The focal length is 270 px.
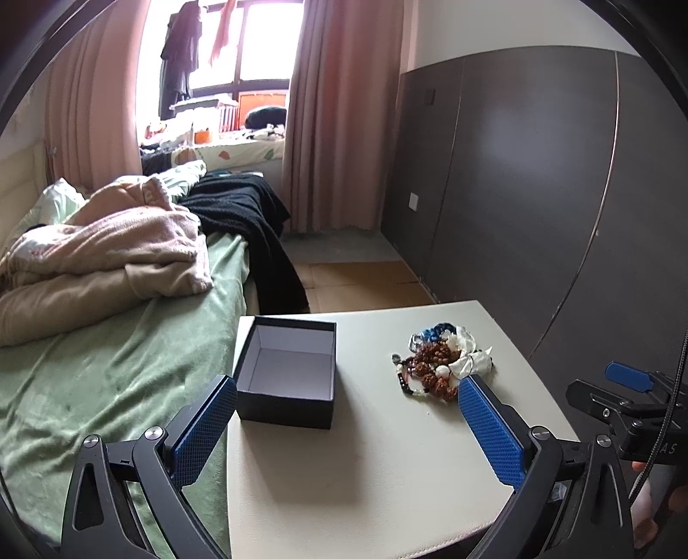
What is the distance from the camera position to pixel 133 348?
0.960 ft

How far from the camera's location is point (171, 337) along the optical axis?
32.8 centimetres

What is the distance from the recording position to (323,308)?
1.102 metres

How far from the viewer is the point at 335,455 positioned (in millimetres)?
232

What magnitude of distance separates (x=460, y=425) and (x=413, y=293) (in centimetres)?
101.7

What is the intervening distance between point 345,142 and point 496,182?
94.6cm

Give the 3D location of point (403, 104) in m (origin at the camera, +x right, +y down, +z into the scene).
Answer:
(0.339, -1.156, 1.236)

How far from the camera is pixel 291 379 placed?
301 millimetres

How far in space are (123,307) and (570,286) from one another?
0.986 meters

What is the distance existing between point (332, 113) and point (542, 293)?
1.373 meters

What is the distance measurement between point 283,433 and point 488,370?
26.3cm

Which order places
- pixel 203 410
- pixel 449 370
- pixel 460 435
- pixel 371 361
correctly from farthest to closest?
1. pixel 371 361
2. pixel 449 370
3. pixel 460 435
4. pixel 203 410

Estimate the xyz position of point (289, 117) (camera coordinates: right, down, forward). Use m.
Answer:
(-0.306, -0.980, 1.160)

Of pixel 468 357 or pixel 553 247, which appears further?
pixel 553 247

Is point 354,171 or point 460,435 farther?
point 354,171

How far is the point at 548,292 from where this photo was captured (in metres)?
0.589

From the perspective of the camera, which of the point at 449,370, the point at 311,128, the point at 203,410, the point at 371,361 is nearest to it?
the point at 203,410

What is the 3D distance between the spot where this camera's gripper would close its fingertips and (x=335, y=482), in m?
0.158

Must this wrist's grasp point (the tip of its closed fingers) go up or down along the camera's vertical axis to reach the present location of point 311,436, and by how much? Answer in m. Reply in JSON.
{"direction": "down", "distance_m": 0.107}

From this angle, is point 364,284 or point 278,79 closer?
point 364,284

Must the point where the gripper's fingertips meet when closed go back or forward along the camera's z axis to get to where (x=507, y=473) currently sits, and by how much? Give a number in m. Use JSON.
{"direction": "back", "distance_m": 0.071}

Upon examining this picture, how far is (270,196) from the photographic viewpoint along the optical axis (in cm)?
109.3

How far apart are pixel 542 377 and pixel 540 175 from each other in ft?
1.943

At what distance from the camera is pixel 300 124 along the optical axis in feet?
3.974

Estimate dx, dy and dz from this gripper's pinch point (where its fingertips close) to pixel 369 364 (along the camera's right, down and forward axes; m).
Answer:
(0.030, 0.050, 0.206)

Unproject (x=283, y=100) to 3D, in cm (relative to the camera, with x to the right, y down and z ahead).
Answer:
(-53.0, -167.4, 173.2)

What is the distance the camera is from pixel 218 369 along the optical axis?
0.307 m
